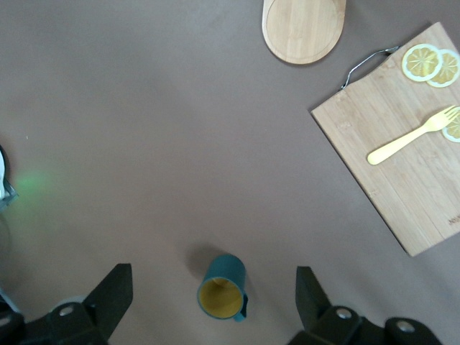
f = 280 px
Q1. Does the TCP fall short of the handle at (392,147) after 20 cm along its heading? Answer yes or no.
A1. Yes

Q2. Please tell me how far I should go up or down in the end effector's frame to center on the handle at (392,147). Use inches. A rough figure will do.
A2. The gripper should go 3 in up.

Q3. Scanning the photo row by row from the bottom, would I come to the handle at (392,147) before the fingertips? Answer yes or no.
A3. No.

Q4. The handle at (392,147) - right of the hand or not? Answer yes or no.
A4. Yes

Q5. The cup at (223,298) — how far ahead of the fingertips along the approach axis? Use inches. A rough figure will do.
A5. Something like 14 in.

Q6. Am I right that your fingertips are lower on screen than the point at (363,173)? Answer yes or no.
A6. Yes.

